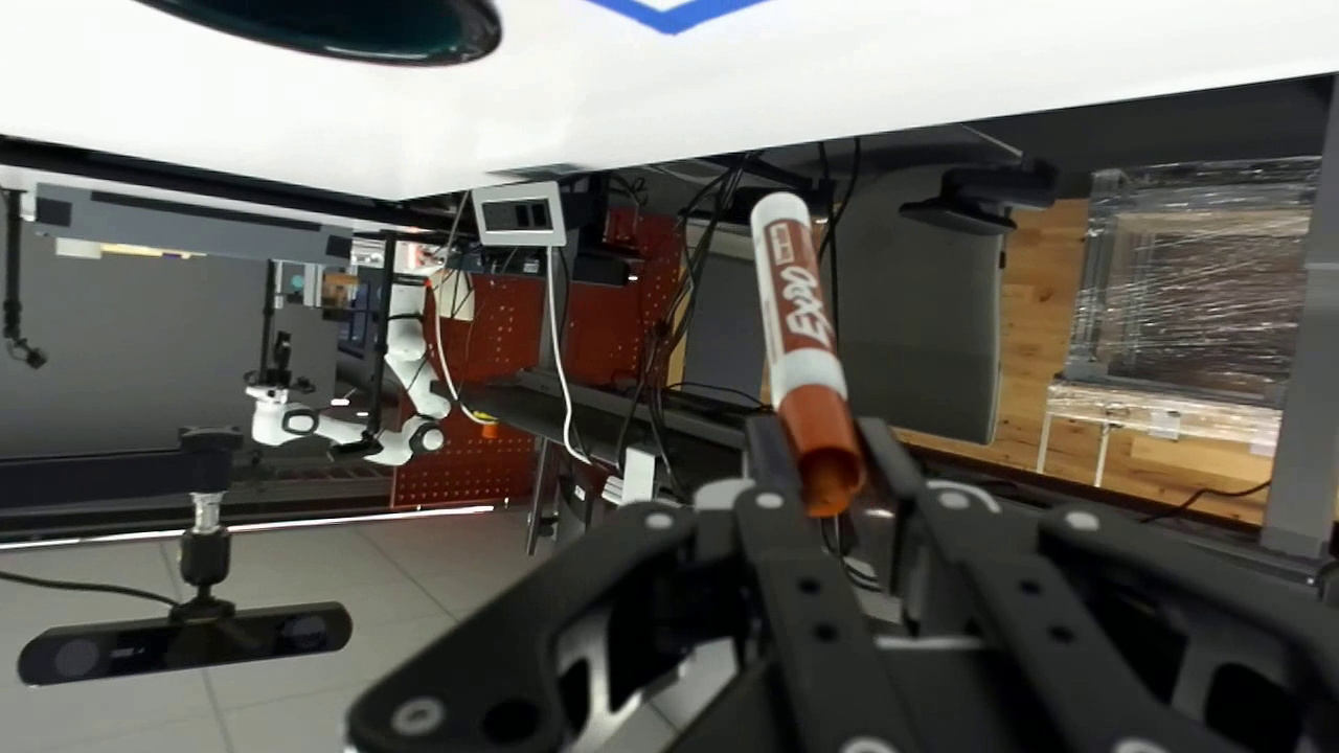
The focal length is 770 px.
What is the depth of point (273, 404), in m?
2.399
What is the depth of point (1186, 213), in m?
3.050
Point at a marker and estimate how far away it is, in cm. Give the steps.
Position in the image: (807, 374)
Edge pixels: (768, 362), (833, 347)
Apparent size = √((833 − 768)² + (362 − 347)²) = 67 px
True size ≈ 1.6 cm
Distance from the camera = focal length × true size ÷ apparent size = 770 × 1.6 ÷ 67 = 18.4 cm
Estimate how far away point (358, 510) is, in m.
6.212
